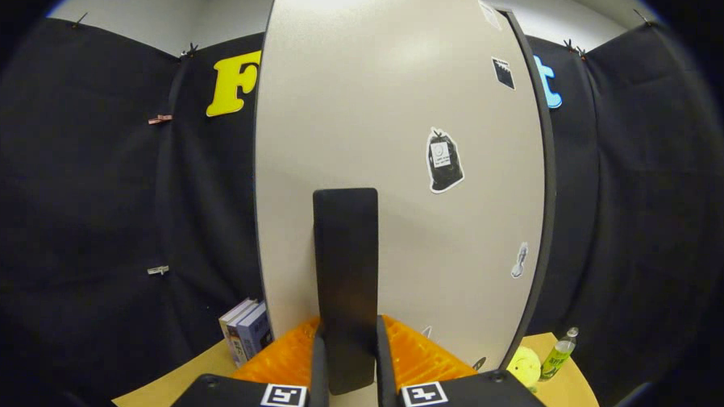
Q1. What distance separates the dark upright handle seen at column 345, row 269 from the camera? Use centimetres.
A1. I'd estimate 11.3 cm.

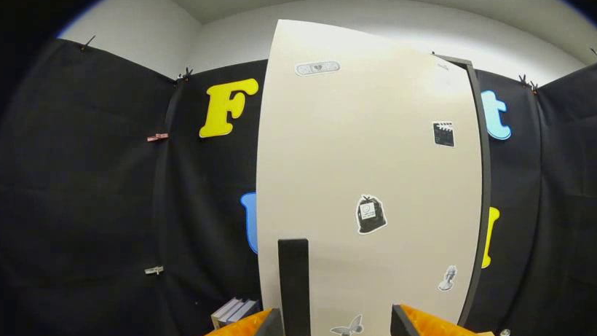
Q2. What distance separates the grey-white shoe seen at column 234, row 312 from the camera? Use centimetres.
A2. I'd estimate 52.3 cm.

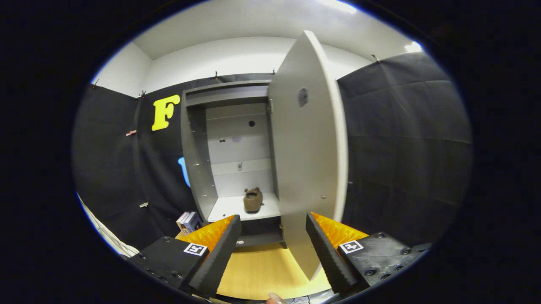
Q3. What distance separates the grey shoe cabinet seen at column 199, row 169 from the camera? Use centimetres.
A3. I'd estimate 53.5 cm.

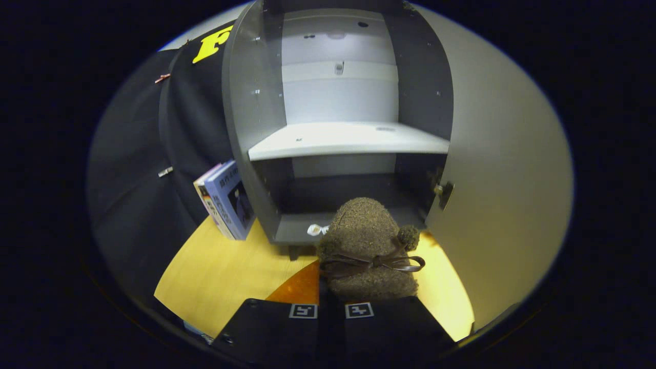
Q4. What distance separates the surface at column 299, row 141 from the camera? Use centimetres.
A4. I'd estimate 24.9 cm.

